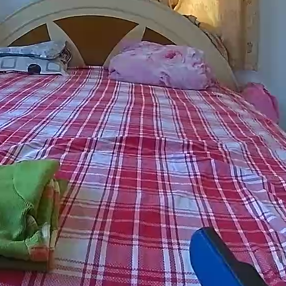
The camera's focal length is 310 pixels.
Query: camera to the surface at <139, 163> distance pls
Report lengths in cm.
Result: 68 cm
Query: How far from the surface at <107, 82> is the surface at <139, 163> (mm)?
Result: 937 mm
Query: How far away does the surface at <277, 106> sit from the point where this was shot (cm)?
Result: 187 cm
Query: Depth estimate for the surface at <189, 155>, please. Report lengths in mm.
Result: 719 mm
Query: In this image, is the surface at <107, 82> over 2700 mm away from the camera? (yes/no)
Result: No
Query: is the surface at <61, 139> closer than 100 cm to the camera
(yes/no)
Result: Yes
